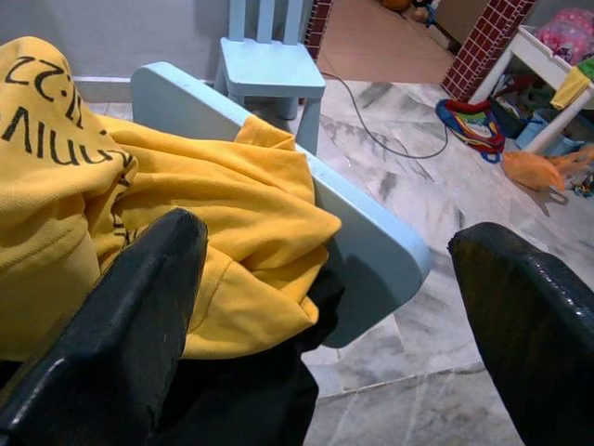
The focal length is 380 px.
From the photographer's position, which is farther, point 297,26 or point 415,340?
point 297,26

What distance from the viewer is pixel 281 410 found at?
24.5 cm

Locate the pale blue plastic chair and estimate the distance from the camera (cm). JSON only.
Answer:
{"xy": [368, 246], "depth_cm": 33.0}

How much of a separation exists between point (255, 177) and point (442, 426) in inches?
33.49

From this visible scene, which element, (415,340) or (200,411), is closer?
(200,411)

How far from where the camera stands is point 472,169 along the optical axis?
1478 millimetres

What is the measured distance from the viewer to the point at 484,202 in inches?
53.89

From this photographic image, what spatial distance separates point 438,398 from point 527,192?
96.5cm

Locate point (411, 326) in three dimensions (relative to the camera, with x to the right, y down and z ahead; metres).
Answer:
(0.306, 0.277, 0.991)

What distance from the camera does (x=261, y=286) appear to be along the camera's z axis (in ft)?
0.749

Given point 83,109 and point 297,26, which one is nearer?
point 83,109

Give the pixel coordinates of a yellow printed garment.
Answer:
(158, 215)

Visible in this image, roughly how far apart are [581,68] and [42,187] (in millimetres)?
1685

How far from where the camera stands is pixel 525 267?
72 millimetres

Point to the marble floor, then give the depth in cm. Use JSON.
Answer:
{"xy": [418, 185], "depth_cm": 133.8}

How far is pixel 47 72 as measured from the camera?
0.207 metres

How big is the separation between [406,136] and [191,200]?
4.584 ft

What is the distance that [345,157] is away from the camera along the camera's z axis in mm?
1335

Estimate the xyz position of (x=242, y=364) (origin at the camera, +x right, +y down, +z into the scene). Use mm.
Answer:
(-34, 94, 247)

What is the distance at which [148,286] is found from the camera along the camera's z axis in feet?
0.212
